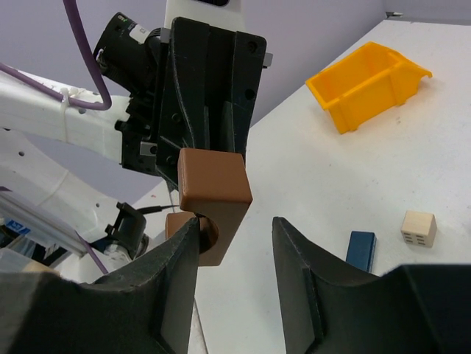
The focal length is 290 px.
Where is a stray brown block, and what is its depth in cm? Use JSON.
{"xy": [213, 181], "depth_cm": 12.5}
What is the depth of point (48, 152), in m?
0.692
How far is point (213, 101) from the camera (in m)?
0.186
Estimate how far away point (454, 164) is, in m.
0.389
